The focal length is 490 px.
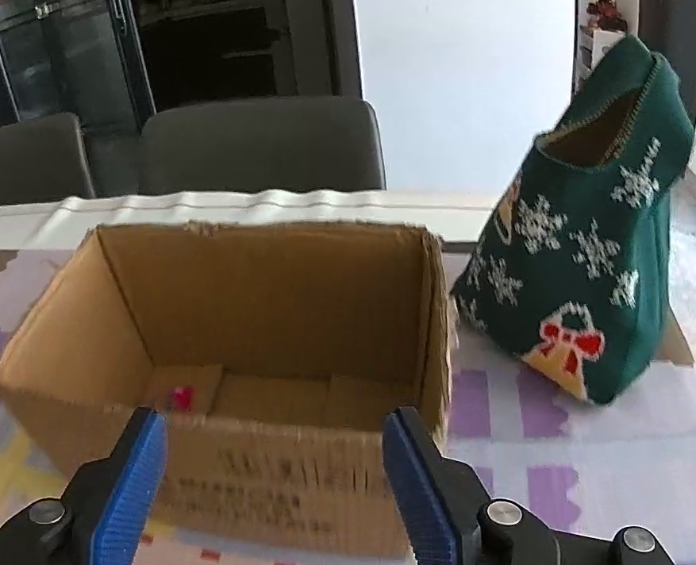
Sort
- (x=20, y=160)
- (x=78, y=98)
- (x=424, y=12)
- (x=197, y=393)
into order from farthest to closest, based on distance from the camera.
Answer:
(x=78, y=98), (x=424, y=12), (x=20, y=160), (x=197, y=393)

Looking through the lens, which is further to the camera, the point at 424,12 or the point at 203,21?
the point at 203,21

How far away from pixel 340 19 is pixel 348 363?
1100 mm

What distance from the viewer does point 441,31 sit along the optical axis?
3.799 ft

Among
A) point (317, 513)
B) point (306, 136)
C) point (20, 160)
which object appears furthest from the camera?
point (20, 160)

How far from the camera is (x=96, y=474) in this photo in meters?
0.084

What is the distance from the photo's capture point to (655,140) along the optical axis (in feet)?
0.880

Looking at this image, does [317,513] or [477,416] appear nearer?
[317,513]

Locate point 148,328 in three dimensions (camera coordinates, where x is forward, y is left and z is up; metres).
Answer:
(0.367, 0.158, -0.038)

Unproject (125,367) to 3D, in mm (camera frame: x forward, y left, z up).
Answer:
(351, 173, -68)

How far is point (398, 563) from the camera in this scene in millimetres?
268

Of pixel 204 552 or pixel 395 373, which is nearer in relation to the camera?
pixel 204 552

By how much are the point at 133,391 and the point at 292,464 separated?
22.8cm

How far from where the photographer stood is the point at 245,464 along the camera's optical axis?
19.8 cm

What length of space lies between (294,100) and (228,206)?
18.1cm

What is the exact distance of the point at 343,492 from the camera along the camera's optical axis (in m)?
0.203

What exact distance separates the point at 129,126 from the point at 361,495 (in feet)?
5.631

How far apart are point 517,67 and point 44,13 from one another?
5.151 feet

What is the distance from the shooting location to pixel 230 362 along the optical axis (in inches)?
14.96

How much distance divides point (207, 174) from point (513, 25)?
3.093 feet

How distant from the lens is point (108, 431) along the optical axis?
20.1 cm

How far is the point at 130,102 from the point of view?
1.507 metres

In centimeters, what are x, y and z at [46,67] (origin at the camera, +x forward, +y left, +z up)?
(144.7, 109.8, 82.1)
